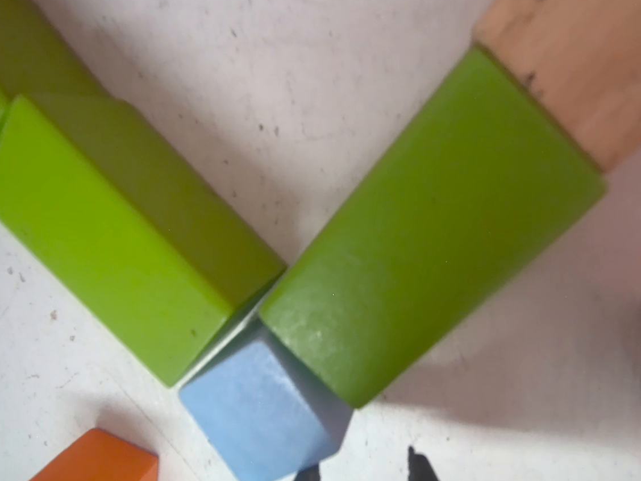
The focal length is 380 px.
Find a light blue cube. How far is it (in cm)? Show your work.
Position in the image: (259, 421)
Endpoints: (214, 359), (314, 465)
Span in the image = √((314 − 214)² + (465 − 359)²) = 146 px
Real span ≈ 3.1 cm
Distance = focal length × real span / span in the image = 380 × 3.1 / 146 = 8.1 cm
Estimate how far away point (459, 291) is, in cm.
6.7
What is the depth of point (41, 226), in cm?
8.6
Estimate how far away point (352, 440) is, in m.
0.122
